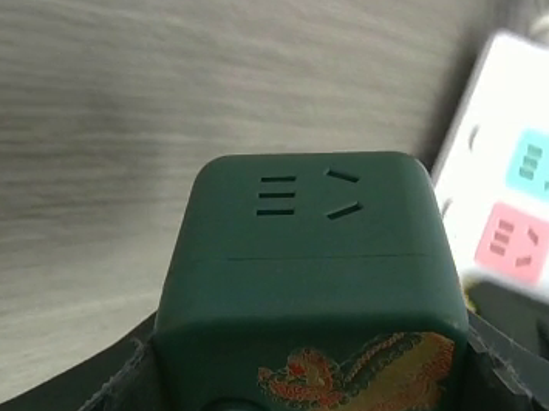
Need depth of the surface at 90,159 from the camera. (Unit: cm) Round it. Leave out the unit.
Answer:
18
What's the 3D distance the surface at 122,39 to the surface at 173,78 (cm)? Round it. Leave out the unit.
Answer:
2
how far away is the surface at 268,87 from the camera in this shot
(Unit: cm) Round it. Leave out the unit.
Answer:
23
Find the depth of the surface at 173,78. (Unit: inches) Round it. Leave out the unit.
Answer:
8
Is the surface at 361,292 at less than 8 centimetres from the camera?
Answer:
no
